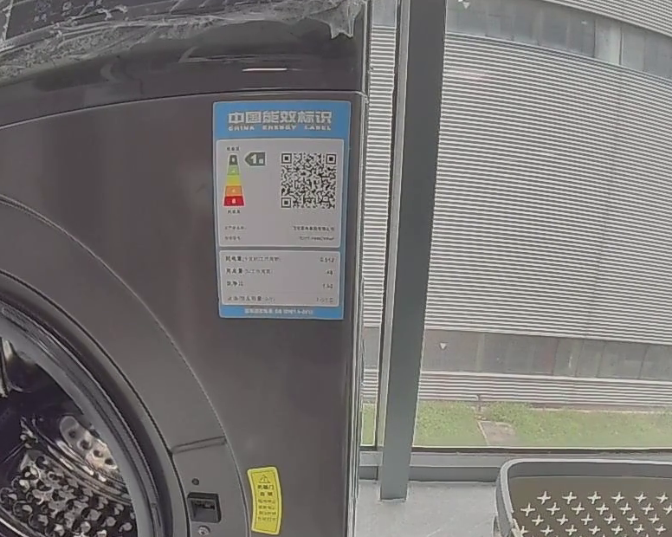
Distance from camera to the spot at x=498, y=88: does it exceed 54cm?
yes
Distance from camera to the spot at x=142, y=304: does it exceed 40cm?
no
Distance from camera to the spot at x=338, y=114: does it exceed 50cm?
no
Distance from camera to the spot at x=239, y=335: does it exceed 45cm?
no
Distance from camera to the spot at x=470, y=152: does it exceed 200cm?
no
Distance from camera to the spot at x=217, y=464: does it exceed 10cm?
yes
